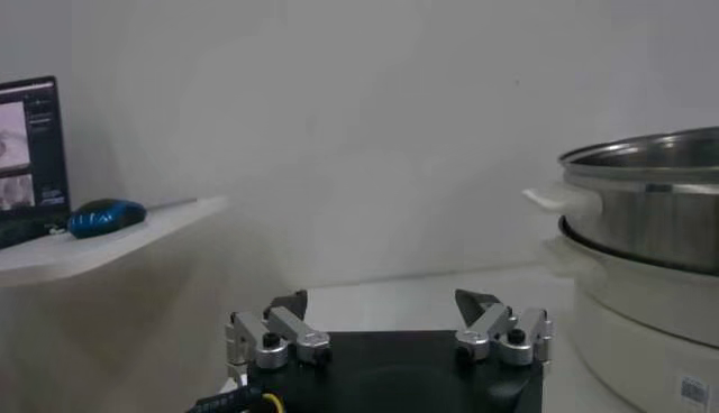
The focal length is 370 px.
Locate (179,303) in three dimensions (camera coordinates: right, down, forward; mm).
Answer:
(-385, 194, 785)

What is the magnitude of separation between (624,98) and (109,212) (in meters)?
0.76

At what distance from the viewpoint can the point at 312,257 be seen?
0.73 m

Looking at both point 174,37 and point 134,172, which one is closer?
point 174,37

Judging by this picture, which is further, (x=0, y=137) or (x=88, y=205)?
(x=0, y=137)

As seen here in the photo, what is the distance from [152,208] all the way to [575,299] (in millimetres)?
683

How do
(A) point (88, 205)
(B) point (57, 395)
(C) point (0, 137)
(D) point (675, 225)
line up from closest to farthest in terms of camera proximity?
(D) point (675, 225) < (A) point (88, 205) < (C) point (0, 137) < (B) point (57, 395)

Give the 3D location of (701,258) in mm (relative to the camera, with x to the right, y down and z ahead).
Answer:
(232, 31, 249)

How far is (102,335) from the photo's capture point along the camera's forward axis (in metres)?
0.82

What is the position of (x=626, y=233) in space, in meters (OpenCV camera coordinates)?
(0.209, 0.017, 0.289)

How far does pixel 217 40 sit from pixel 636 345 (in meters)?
0.74

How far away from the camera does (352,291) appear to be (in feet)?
2.27

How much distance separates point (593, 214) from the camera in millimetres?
311

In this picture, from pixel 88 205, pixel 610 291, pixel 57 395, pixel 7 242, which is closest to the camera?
pixel 610 291

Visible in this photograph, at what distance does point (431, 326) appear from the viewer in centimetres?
52.3

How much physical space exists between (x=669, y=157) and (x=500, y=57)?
30.1 cm

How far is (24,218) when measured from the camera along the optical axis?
62.6cm

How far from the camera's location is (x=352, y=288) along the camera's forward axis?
0.70 meters

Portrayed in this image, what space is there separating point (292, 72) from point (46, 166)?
45.5 centimetres

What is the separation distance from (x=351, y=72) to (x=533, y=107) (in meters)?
0.32

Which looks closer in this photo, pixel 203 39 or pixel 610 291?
pixel 610 291

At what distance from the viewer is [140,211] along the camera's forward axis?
0.47m

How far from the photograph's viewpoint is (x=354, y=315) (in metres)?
0.59
